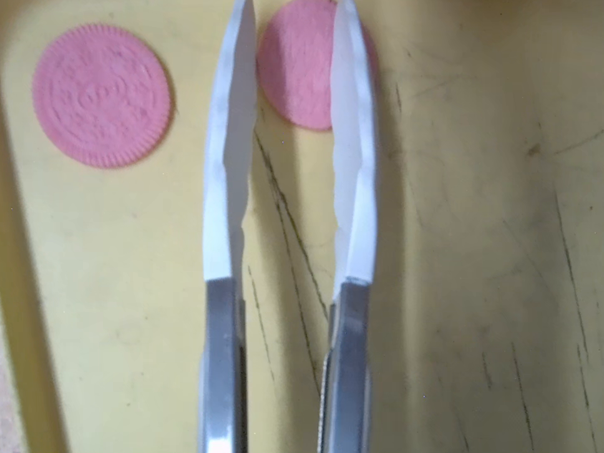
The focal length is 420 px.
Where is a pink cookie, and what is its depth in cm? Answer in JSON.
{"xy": [102, 93], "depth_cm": 13.7}
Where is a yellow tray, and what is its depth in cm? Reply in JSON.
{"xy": [597, 353], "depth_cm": 17.2}
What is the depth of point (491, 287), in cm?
16.3
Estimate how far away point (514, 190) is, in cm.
16.4
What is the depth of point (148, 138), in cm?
13.9
